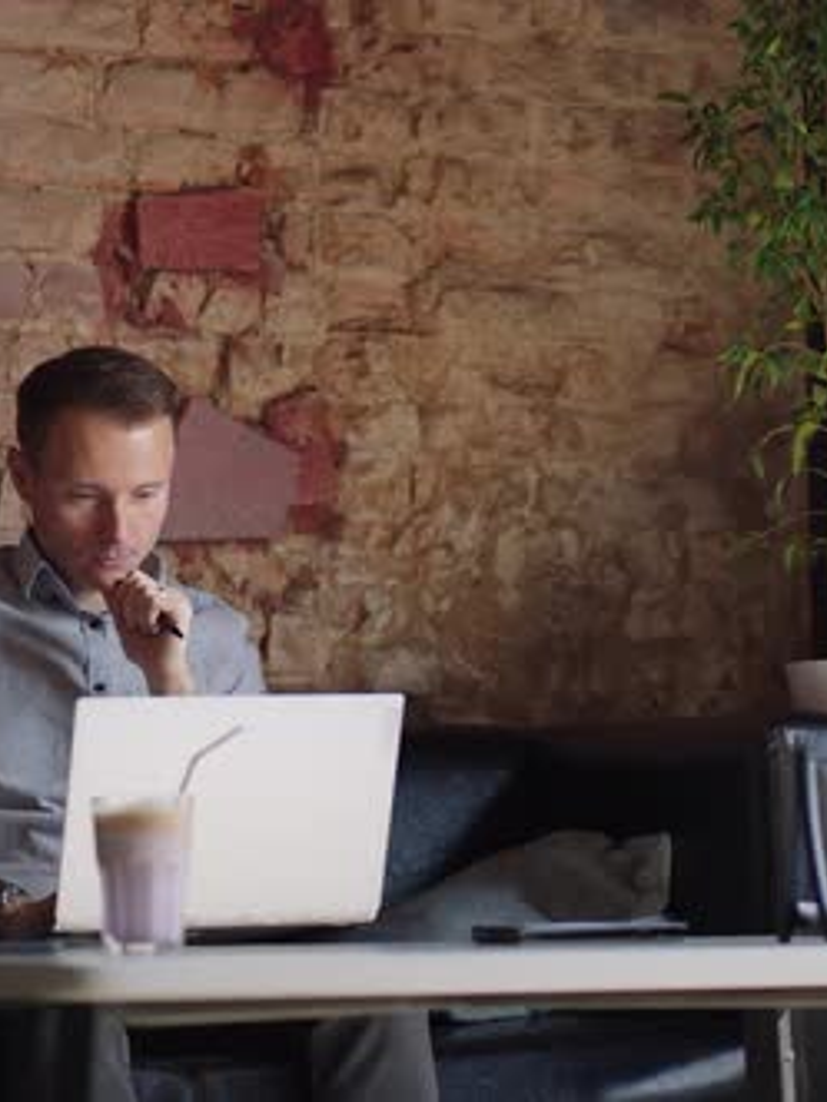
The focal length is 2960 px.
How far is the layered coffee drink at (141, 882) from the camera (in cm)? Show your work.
Edges: (141, 798), (141, 949)
True size ~ 11.9 cm
Size in the image = 949 - 798 = 151 px
Depth = focal length * true size / size in the image = 2960 * 11.9 / 151 = 233.3 cm
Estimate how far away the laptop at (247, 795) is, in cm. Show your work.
Edges: (64, 815), (392, 810)
True size ~ 30.2 cm
Size in the image = sqrt((392 - 64)**2 + (815 - 810)**2) = 328 px
Depth = focal length * true size / size in the image = 2960 * 30.2 / 328 = 272.5 cm
